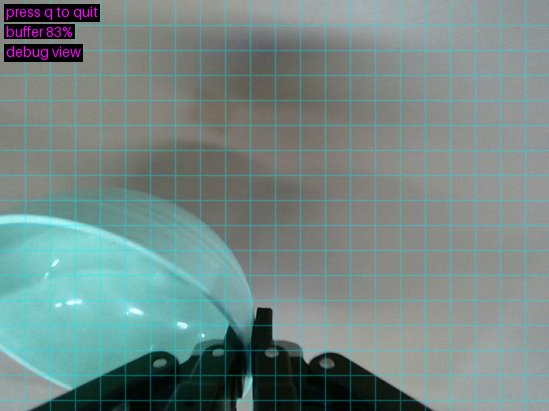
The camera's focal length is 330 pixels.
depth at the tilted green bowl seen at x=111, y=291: 18.6 cm
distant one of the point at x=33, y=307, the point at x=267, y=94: the point at x=267, y=94
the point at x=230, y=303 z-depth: 12.3 cm
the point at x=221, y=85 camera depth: 21.5 cm
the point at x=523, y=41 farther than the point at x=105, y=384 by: 8.6 cm
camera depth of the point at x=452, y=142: 21.8 cm
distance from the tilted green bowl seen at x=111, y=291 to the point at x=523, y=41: 27.2 cm
